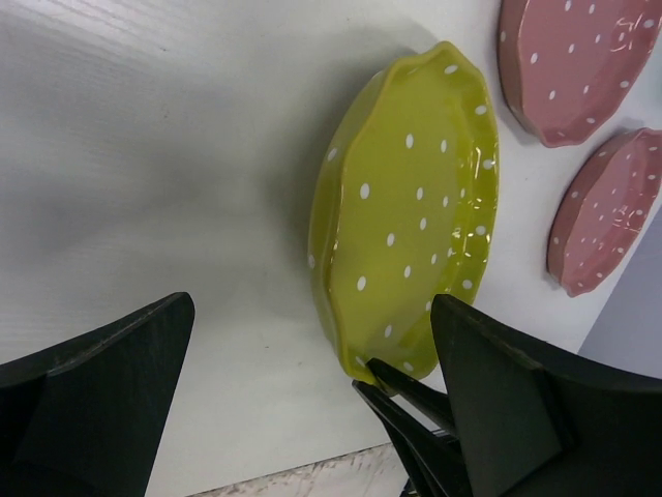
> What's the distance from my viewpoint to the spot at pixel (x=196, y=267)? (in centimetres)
Roughly 20.7cm from the viewpoint.
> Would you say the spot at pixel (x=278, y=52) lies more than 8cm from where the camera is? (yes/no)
yes
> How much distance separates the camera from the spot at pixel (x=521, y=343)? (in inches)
Somewhere near 3.7in.
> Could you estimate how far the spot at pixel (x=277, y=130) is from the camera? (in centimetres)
Its depth is about 20.2cm.
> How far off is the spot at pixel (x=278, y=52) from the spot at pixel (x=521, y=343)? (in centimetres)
16.2cm
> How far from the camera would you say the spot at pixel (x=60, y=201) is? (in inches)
6.4in.
